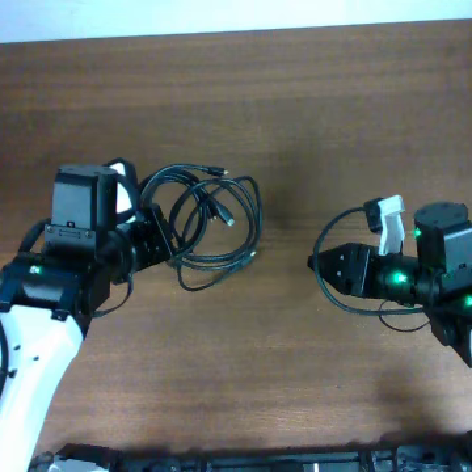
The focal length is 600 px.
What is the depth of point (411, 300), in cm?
71.8
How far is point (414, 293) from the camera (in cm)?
71.0
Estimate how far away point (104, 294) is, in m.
0.56
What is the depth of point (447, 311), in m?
0.64
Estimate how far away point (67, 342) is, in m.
0.50
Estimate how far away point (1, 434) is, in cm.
44.0
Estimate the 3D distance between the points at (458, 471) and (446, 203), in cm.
31.8
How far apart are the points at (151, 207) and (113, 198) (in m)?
0.08
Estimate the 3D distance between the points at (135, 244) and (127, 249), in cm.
1.8
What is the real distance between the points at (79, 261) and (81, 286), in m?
0.03
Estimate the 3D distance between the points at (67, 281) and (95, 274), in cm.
2.6
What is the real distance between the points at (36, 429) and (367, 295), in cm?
41.0
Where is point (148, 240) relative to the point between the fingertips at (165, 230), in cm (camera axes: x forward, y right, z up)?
-10.2, -0.4, -1.3
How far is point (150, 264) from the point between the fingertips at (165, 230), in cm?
10.4
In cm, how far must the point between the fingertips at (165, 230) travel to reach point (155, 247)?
10.5
